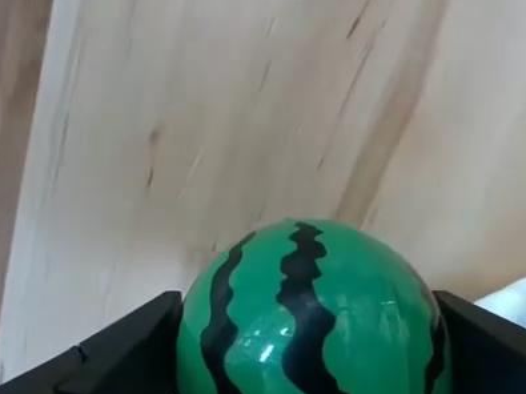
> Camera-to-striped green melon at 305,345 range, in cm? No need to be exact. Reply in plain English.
In camera coordinates, the striped green melon at 305,345 has a depth of 7cm.
